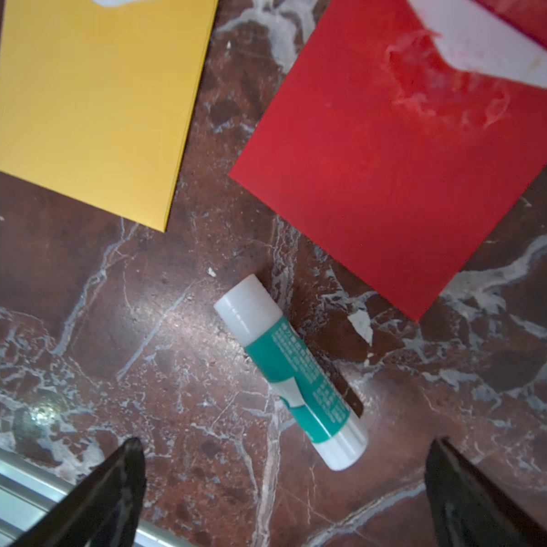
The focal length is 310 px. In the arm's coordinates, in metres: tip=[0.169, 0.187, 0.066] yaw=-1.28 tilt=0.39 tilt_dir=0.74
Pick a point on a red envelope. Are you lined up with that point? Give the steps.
Red envelope: pixel (401, 156)
Spot straight below the gripper: (300, 391)
Error right in the image ≈ 0.041 m
Error up in the image ≈ 0.094 m
Image right, in the arm's axes = (cos(yaw), sin(yaw)) = (cos(-1.28), sin(-1.28)) = (0.287, -0.958)
Image up, in the arm's axes = (-sin(yaw), cos(yaw)) = (0.958, 0.287)
Move = error right × image right + error up × image up = 0.041 × (0.287, -0.958) + 0.094 × (0.958, 0.287) = (0.102, -0.012) m
Target = tip + move = (0.169, 0.187) + (0.102, -0.012) = (0.271, 0.175) m
Distance to move = √(0.102² + (-0.012)²) = 0.103 m
Lined up (within 0.02 m)? 0.103 ≥ 0.02, so no
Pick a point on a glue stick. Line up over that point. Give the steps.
Glue stick: pixel (289, 374)
Spot straight below the gripper: (300, 391)
Error right in the image ≈ -0.004 m
Error up in the image ≈ 0.007 m
Image right, in the arm's axes = (cos(yaw), sin(yaw)) = (cos(-1.28), sin(-1.28)) = (0.287, -0.958)
Image up, in the arm's axes = (-sin(yaw), cos(yaw)) = (0.958, 0.287)
Move = error right × image right + error up × image up = -0.004 × (0.287, -0.958) + 0.007 × (0.958, 0.287) = (0.006, 0.006) m
Target = tip + move = (0.169, 0.187) + (0.006, 0.006) = (0.175, 0.193) m
Distance to move = √(0.006² + 0.006²) = 0.008 m
Already lined up (within 0.02 m)? 0.008 < 0.02, so yes
